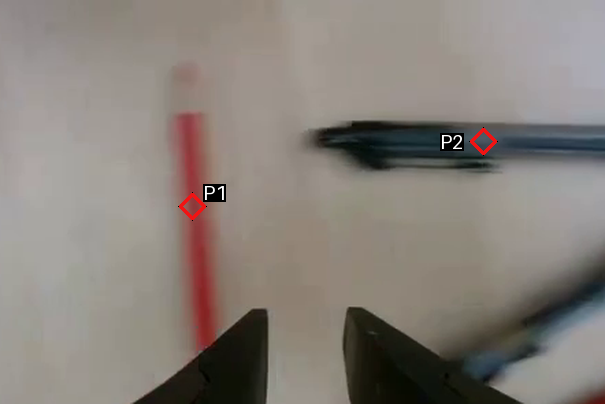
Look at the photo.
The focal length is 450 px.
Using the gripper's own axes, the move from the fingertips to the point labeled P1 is 34 millimeters to the left, 21 millimeters up and 38 millimeters forward.
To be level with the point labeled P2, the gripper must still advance 33 millimeters.
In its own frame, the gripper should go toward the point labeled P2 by 51 millimeters to the right and 42 millimeters up.
